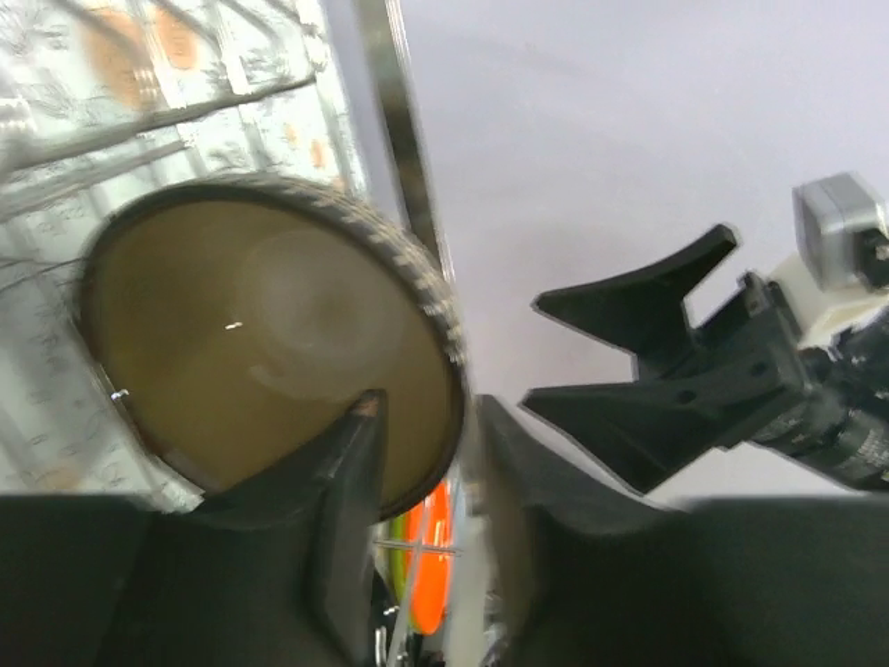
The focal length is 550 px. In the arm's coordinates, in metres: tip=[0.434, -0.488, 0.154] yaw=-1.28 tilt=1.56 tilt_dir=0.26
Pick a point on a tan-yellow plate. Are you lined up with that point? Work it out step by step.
Tan-yellow plate: pixel (247, 302)
Going straight down, the gripper lands at: (160, 438)
Error right in the image ~ -0.017 m (measured parallel to the ground, though from here the point appears right of the landing spot)
Error up in the image ~ 0.033 m
Image right, in the arm's axes = (cos(yaw), sin(yaw)) = (cos(-1.28), sin(-1.28)) = (0.287, -0.958)
Image up, in the arm's axes = (-sin(yaw), cos(yaw)) = (0.958, 0.287)
Move = error right * image right + error up * image up = -0.017 * (0.287, -0.958) + 0.033 * (0.958, 0.287) = (0.027, 0.026) m
New position = tip + move = (0.434, -0.488) + (0.027, 0.026) = (0.461, -0.462) m
Distance to move = sqrt(0.027**2 + 0.026**2) = 0.037 m
Lined up (within 0.02 m)? 0.037 >= 0.02, so no
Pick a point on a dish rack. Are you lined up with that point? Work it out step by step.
Dish rack: pixel (131, 97)
Going straight down, the gripper lands at: (160, 438)
Error right in the image ~ -0.046 m
Error up in the image ~ 0.131 m
Image right, in the arm's axes = (cos(yaw), sin(yaw)) = (cos(-1.28), sin(-1.28)) = (0.287, -0.958)
Image up, in the arm's axes = (-sin(yaw), cos(yaw)) = (0.958, 0.287)
Move = error right * image right + error up * image up = -0.046 * (0.287, -0.958) + 0.131 * (0.958, 0.287) = (0.112, 0.082) m
New position = tip + move = (0.434, -0.488) + (0.112, 0.082) = (0.546, -0.406) m
Distance to move = sqrt(0.112**2 + 0.082**2) = 0.139 m
Lined up (within 0.02 m)? 0.139 >= 0.02, so no
